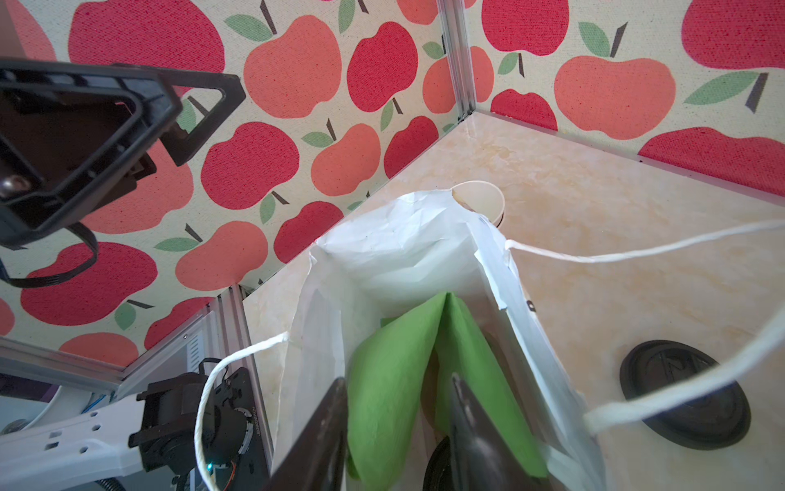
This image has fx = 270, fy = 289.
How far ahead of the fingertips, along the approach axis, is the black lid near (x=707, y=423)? 9.0 cm
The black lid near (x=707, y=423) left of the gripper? nope
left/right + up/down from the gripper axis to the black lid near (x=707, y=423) right by 27.8 cm; down by 16.2 cm
